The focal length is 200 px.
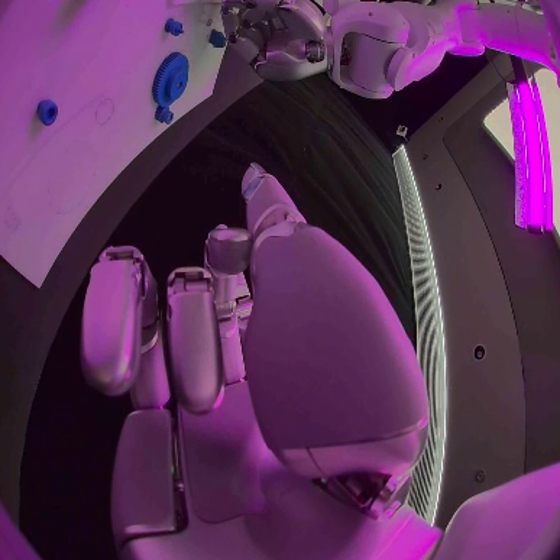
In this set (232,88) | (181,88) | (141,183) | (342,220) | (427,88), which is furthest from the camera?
(427,88)

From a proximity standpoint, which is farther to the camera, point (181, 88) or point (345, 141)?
point (345, 141)

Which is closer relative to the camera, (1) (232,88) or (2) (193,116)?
(2) (193,116)

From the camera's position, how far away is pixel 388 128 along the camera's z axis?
237.9cm

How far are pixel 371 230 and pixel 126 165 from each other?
1.410 m

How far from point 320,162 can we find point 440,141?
6.936 ft

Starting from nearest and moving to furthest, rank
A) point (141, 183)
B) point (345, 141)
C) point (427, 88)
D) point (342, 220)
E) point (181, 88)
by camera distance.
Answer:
1. point (181, 88)
2. point (141, 183)
3. point (342, 220)
4. point (345, 141)
5. point (427, 88)

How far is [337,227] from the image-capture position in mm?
1045

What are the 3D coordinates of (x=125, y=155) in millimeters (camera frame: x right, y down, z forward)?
(-198, -124, 180)

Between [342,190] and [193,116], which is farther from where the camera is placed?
[342,190]

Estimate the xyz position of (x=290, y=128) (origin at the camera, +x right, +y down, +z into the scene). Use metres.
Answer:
(0.064, -0.724, 1.025)

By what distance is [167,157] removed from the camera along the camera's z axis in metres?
0.308

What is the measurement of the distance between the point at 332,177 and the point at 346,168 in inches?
11.29

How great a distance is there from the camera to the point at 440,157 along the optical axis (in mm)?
1712

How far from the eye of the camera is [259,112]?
0.896 m

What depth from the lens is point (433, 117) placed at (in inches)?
77.99

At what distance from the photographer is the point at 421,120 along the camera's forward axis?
2.159m

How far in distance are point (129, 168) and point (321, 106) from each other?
1775 millimetres

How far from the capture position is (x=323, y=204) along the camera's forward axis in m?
1.014

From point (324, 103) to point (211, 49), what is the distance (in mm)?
1765

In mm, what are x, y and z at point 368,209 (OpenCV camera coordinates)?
(676, -425, 1364)

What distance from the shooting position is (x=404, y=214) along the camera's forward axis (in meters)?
1.976

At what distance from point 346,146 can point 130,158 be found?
1.677m
